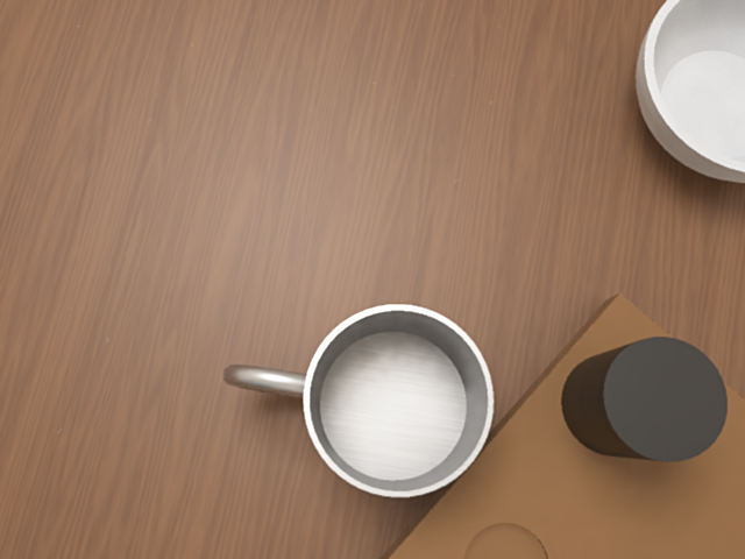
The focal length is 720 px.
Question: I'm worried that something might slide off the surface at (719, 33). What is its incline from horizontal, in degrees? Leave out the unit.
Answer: 45

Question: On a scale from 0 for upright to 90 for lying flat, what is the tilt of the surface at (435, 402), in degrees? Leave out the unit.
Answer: 90

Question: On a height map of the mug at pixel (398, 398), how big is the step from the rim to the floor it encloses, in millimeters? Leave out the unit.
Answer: 69

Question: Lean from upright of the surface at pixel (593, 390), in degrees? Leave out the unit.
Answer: 0

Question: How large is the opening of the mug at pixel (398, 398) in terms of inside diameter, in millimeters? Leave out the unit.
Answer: 76

